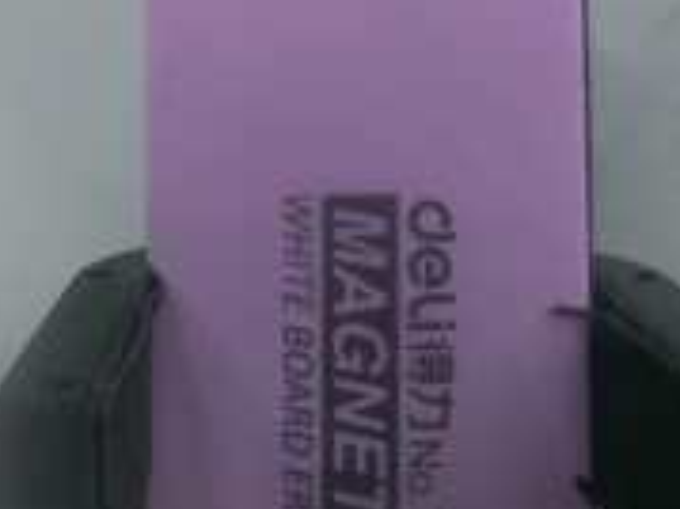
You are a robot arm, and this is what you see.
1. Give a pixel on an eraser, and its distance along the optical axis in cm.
(366, 320), 8.1 cm
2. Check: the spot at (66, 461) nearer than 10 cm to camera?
yes
